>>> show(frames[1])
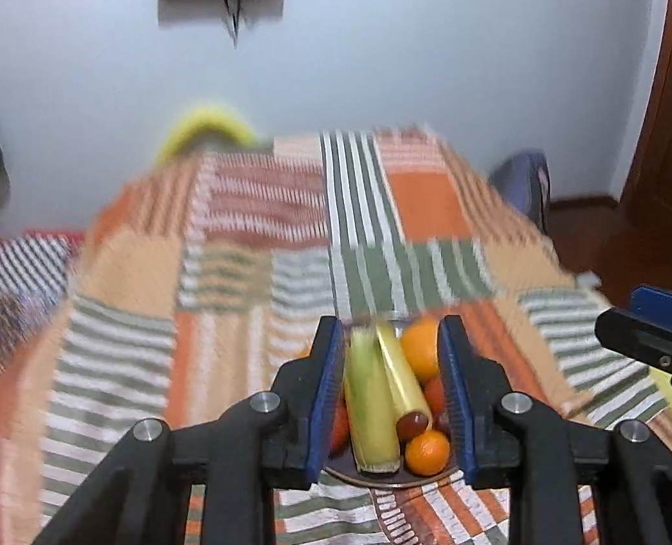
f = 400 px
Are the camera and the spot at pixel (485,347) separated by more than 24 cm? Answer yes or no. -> yes
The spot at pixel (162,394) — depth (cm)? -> 36.4 cm
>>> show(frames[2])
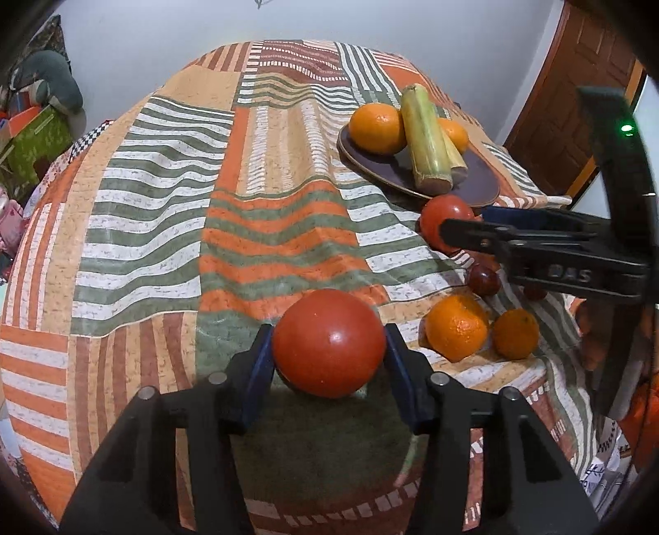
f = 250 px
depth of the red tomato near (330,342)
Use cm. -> 9.0 cm
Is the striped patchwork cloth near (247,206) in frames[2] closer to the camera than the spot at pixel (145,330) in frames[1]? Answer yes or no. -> yes
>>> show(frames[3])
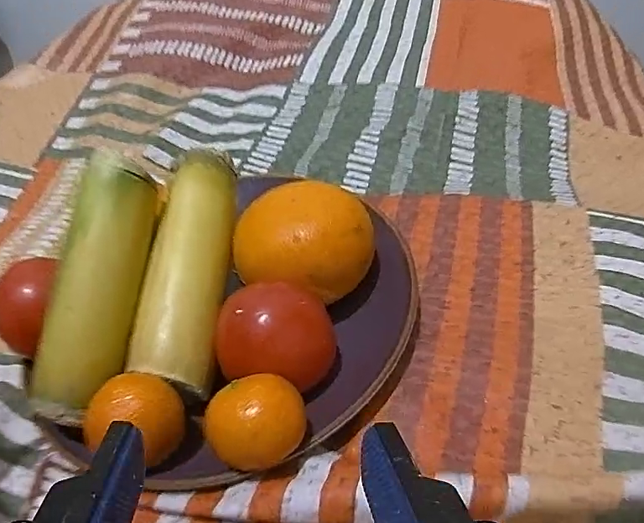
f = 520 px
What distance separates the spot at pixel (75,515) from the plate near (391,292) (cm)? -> 17.3 cm
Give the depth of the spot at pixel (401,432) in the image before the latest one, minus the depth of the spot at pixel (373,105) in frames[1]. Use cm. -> -124.8 cm
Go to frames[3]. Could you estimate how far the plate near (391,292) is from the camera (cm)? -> 22.8 cm
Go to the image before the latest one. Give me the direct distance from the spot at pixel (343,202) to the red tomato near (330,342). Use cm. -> 13.6 cm
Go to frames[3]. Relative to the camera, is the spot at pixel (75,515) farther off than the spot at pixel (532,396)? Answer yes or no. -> no
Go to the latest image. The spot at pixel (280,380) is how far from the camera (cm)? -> 17.0 cm
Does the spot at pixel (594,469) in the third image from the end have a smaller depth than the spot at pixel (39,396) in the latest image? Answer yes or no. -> yes
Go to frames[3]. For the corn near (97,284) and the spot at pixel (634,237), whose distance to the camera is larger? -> the spot at pixel (634,237)
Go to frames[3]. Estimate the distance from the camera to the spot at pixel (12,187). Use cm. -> 37.1 cm
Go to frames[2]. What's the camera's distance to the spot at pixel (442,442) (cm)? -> 4.8 cm
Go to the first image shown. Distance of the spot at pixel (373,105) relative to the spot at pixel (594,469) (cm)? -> 144.1 cm
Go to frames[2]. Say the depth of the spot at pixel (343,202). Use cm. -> 20.0 cm
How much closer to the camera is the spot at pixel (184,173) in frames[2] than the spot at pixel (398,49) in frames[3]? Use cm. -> 23.3 cm
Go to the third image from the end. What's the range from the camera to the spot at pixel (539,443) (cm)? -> 6.5 cm
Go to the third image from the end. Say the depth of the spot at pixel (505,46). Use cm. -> 128.5 cm
